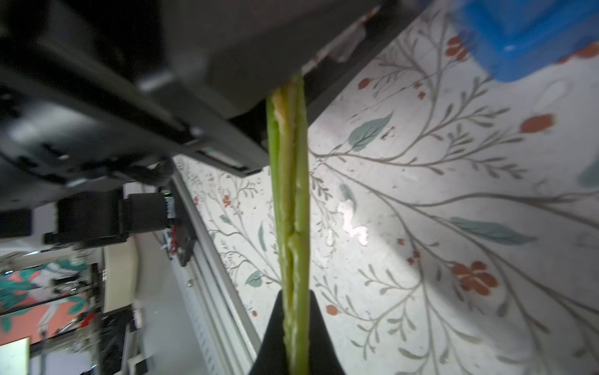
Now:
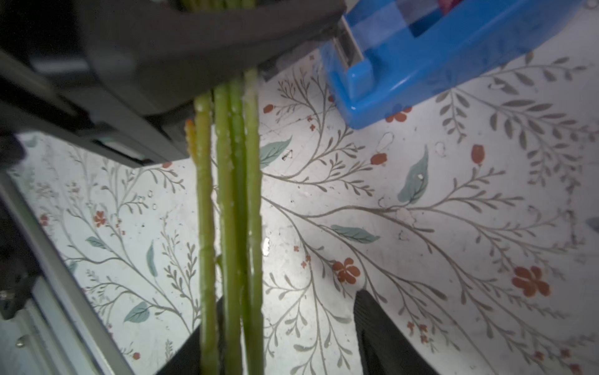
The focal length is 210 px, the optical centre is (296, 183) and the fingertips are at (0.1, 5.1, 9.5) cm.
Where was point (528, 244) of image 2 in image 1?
out of view
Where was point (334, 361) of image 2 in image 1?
out of view
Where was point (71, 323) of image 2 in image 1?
[214, 277]
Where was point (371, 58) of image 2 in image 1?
out of view
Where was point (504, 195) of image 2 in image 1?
out of view
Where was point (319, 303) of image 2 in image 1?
[433, 309]
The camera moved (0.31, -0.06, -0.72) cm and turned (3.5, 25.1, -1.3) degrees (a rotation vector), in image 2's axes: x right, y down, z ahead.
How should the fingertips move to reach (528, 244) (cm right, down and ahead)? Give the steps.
Match in image 1: out of view, so can't triangulate
Depth ≈ 10.4 cm
Right of the camera ≈ 11.6 cm
Down from the camera ≈ 2.8 cm
From the fingertips = (right, down, depth) - fingertips = (11.6, 2.8, 10.4) - (0.1, 5.1, 9.5) = (11.5, -2.3, 0.9) cm
Would closing now pinch that exact spot? no
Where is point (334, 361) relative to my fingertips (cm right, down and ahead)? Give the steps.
Match in image 1: out of view, so can't triangulate
Depth ≈ 13.0 cm
Right of the camera ≈ 2.4 cm
Down from the camera ≈ 10.3 cm
From the fingertips = (right, down, depth) - fingertips = (2.4, 10.3, 13.0) - (0.1, 5.1, 9.5) = (2.3, 5.2, 3.5) cm
Would closing now pinch that exact spot? no
